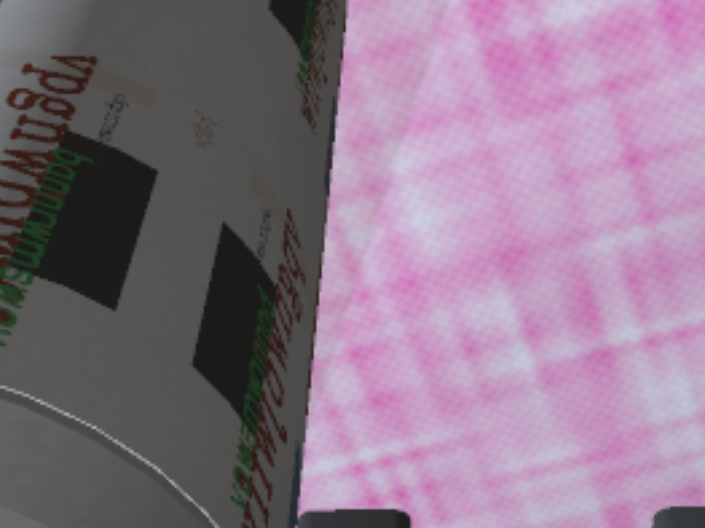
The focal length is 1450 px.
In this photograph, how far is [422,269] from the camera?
0.770 ft

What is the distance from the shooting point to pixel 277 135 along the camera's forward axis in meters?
0.14

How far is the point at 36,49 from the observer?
123mm

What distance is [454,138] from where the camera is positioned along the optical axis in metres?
0.22
